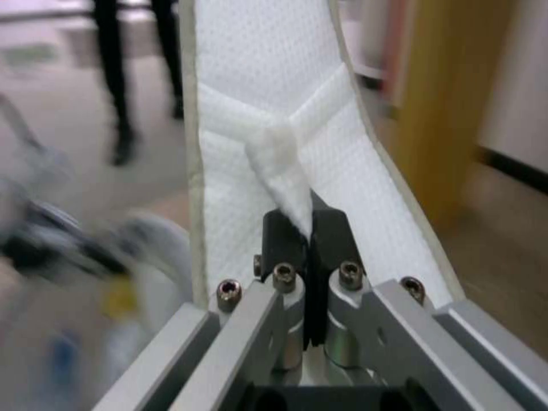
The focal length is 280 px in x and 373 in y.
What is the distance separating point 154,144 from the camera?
1.30 m

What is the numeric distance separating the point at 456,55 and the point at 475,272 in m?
0.39

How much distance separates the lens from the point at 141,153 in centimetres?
123.9

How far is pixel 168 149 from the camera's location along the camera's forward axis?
1.25m

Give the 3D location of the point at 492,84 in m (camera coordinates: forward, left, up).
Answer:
(0.723, -0.591, 0.243)

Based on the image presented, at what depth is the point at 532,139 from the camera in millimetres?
864

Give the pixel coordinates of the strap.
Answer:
(279, 165)

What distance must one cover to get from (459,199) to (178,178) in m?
0.99

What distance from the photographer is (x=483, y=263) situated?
0.67 meters

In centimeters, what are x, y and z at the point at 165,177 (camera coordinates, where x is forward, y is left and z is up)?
(108.2, 43.3, 8.2)

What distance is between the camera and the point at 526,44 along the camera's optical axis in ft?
2.72

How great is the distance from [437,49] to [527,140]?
59.2 centimetres

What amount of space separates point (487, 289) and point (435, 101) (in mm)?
348

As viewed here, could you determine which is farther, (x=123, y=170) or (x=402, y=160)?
(x=123, y=170)

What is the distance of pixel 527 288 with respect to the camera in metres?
0.62

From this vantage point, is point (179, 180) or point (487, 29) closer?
point (487, 29)

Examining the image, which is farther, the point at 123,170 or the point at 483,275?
the point at 123,170

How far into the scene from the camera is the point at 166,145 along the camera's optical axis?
1279 millimetres
